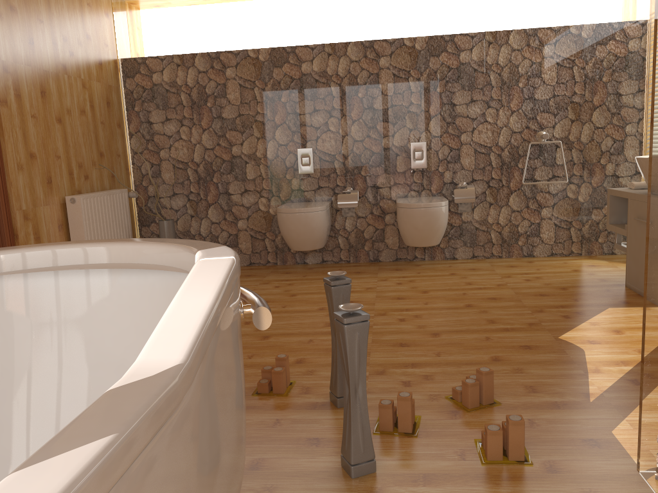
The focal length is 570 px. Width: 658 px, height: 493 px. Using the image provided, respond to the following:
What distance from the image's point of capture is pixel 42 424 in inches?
56.2

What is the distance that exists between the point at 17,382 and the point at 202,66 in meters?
3.50

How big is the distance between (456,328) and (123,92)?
3.29 metres

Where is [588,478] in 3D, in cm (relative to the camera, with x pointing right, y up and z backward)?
(69, -62, -152)

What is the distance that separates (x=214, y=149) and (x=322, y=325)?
2.16m

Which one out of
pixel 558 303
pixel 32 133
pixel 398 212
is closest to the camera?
pixel 558 303

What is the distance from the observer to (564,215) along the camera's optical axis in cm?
435

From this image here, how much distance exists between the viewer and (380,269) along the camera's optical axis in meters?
4.31

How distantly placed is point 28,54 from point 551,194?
3.69m

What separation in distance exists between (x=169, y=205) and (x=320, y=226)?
4.47 ft

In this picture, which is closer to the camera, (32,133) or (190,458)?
(190,458)

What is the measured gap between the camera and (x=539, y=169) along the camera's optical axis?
4.32 meters

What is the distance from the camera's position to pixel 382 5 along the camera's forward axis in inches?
167

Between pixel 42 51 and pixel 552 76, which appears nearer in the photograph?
pixel 42 51

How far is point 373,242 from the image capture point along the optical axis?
454 centimetres

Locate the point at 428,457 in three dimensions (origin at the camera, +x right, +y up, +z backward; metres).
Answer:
(0.29, -0.61, -1.66)

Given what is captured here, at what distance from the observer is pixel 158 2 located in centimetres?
440

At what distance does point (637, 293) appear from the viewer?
328 centimetres

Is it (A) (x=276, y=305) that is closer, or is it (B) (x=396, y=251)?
(A) (x=276, y=305)

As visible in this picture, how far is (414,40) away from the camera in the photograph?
425 centimetres

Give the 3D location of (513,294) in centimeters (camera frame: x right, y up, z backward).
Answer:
(110, -29, -340)

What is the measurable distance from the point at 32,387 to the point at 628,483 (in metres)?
1.55

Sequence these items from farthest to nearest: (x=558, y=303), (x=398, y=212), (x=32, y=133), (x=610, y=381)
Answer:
(x=398, y=212)
(x=32, y=133)
(x=558, y=303)
(x=610, y=381)
